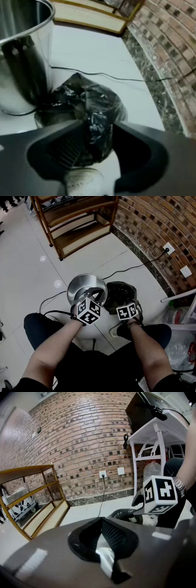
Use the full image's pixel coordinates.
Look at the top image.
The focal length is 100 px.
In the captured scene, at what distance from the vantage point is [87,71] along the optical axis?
18.84 inches

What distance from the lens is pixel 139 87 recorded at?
584 mm

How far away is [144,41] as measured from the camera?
578 mm

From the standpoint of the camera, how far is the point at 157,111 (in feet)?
1.833

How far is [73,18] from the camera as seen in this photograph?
0.500 m

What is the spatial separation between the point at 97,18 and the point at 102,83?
0.494 meters

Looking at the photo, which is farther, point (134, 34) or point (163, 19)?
point (134, 34)

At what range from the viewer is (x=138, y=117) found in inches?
19.34

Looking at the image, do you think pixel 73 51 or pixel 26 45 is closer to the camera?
pixel 26 45

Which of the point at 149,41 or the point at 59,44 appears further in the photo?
the point at 149,41

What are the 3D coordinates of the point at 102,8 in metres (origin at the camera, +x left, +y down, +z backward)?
(-0.044, -0.840, -0.664)

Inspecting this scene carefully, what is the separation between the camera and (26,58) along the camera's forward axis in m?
0.127

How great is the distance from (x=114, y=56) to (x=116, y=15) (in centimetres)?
32.5

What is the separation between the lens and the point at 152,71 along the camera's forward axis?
56.3cm

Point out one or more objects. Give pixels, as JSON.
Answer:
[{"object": "bag", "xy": [84, 106]}, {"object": "white shoe", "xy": [84, 183]}]

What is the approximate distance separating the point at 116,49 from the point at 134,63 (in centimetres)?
17.9

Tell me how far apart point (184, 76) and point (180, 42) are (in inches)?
7.39

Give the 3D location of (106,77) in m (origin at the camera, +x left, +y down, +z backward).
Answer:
(-0.045, -0.109, -0.511)
